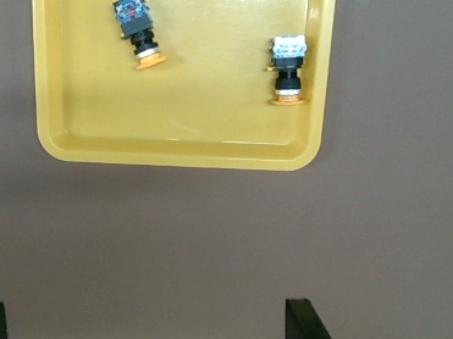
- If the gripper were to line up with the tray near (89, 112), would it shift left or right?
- Left
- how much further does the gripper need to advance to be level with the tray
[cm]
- 42.7 cm
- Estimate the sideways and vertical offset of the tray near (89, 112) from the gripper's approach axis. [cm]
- 9.3 cm left and 4.1 cm up
